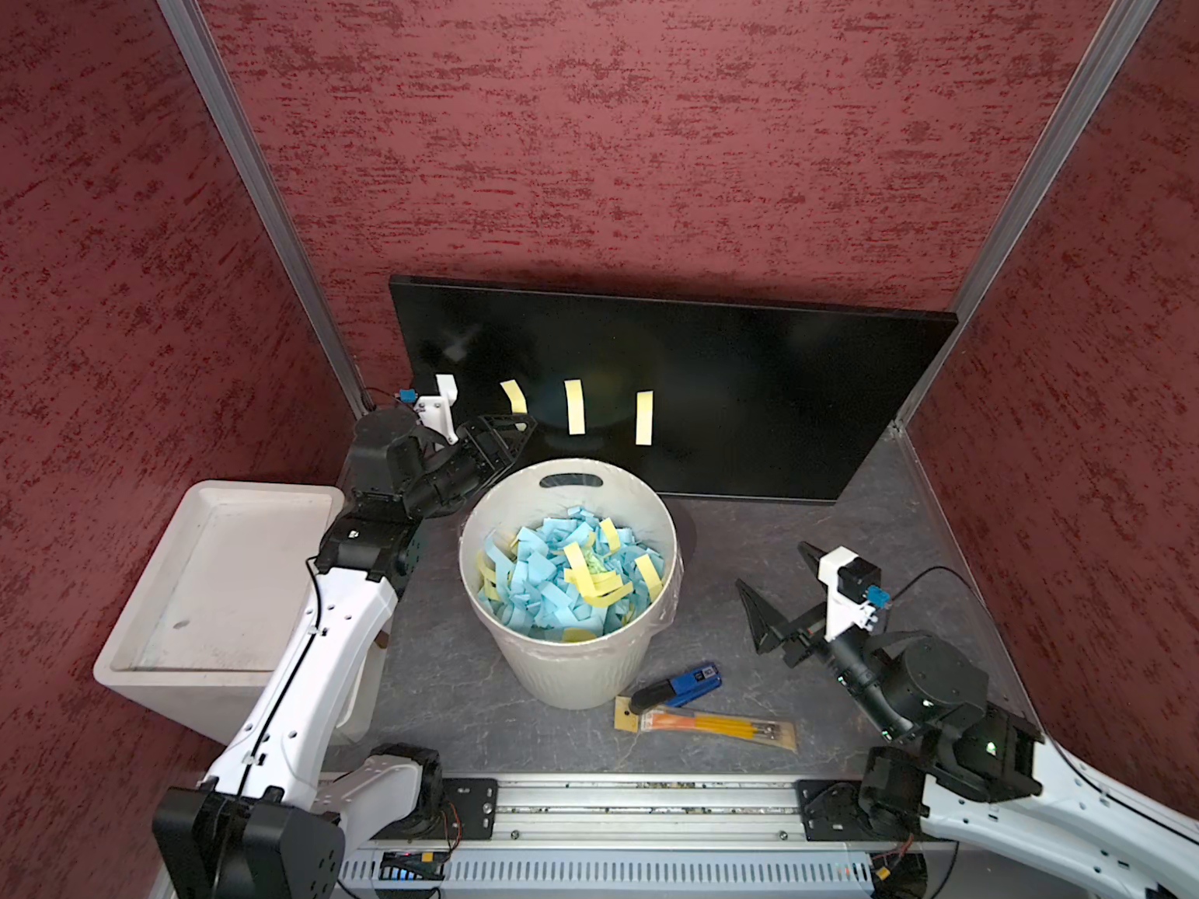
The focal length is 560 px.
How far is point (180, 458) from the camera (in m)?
0.735
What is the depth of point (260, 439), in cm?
90.5
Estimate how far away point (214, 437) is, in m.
0.804
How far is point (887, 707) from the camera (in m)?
0.535
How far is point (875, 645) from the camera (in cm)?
56.5
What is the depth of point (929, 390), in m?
1.182
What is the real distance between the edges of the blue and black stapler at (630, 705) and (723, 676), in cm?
15.2
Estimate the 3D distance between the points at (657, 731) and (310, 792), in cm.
50.8
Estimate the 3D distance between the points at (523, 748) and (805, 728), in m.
0.413
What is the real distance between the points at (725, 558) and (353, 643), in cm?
68.7
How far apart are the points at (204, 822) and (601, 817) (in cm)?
50.6
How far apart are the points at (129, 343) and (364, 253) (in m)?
0.419
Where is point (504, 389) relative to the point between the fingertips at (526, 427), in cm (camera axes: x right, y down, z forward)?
-2.6, -4.7, -0.8
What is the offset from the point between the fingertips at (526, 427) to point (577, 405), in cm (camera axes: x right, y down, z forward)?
6.5, -2.7, 0.0
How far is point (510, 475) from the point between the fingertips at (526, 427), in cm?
7.3
